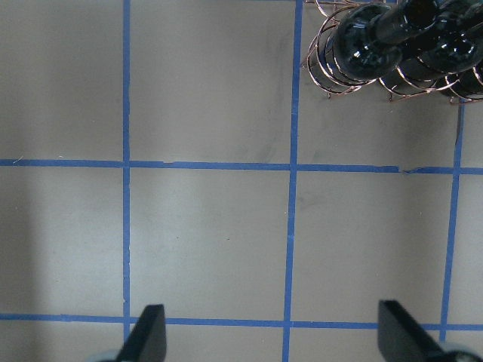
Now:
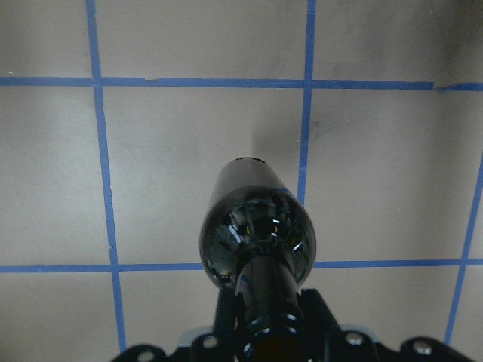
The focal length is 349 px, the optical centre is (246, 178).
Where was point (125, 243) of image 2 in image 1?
[138, 298]
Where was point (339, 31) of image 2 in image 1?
[317, 127]
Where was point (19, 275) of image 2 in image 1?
[46, 324]
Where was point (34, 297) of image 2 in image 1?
[56, 345]
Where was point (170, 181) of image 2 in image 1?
[179, 244]
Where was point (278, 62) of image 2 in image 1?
[268, 150]
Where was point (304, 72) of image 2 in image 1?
[290, 158]
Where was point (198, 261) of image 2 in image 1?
[199, 317]
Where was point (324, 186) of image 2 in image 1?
[309, 252]
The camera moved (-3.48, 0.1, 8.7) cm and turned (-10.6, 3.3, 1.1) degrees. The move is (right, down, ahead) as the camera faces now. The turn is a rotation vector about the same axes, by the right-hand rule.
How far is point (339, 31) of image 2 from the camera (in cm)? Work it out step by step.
Match in image 1: (317, 127)
Lens distortion: small
Without the rotation = (317, 127) rotated by (10.6, -3.3, -1.1) degrees = (297, 58)
Shift in x = 297 - 339 = -42 px
Pixels from centre = 297 - 246 = 51 px
Depth = (focal length × move right - pixels from centre × move ahead) / shift = (349 × (-3.48) - 51 × 8.7) / (-42) = (-1214.52 - 443.7) / (-42) = -1658.22 / (-42) = 39.5 cm
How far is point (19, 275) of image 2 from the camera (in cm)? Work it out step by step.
Match in image 1: (46, 324)
Lens distortion: small
Without the rotation = (46, 324) rotated by (10.6, -3.3, -1.1) degrees = (33, 260)
Shift in y = 260 - 275 = -15 px
Pixels from centre = 260 - 178 = 82 px
Depth = (focal length × move down - pixels from centre × move ahead) / shift = (349 × 0.1 - 82 × 8.7) / (-15) = (34.9 - 713.4) / (-15) = -678.5 / (-15) = 45.2 cm
